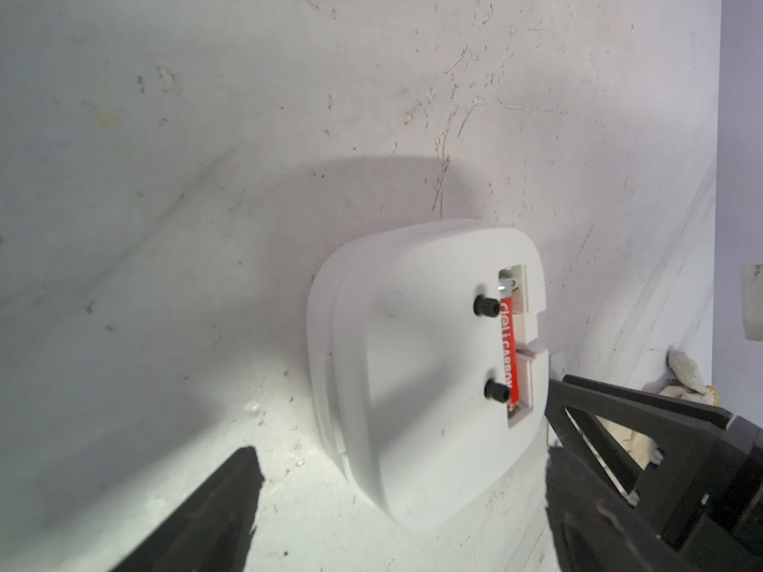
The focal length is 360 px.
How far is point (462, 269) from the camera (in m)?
0.114
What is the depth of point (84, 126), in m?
0.086
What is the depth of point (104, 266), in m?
0.090
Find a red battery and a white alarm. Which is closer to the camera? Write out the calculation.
Red battery: at (507, 350), depth ≈ 13.5 cm
White alarm: at (401, 393), depth ≈ 10.2 cm
Comparison: 10.2 < 13.5
Closer: white alarm
